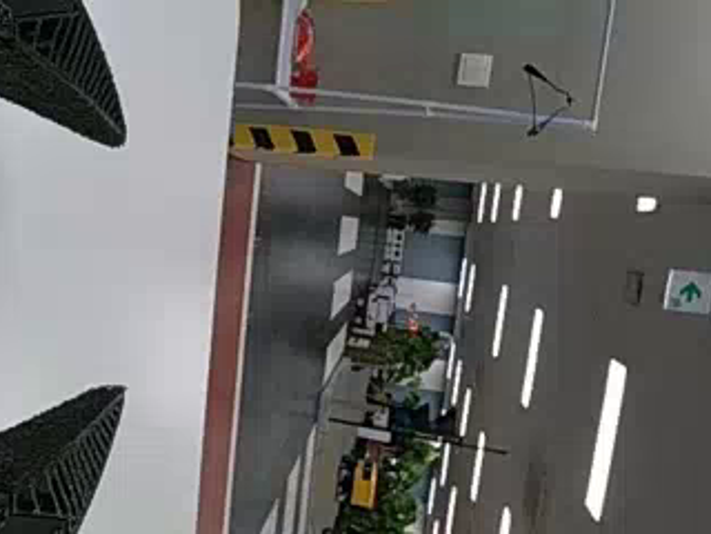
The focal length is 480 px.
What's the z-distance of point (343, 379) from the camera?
around 8.274 meters
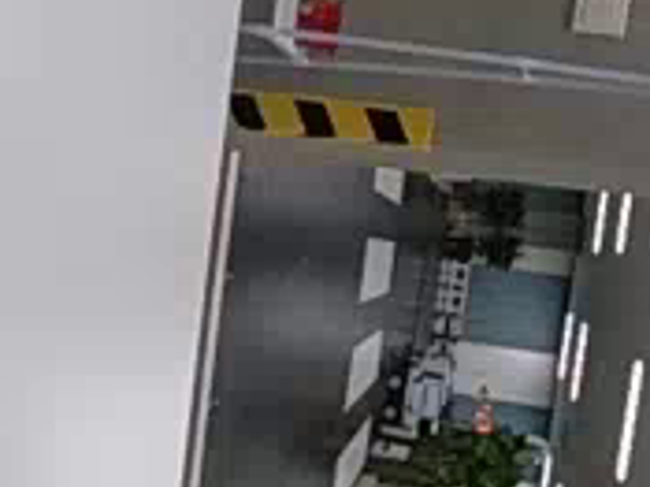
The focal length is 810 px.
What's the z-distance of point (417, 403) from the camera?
around 9.594 meters
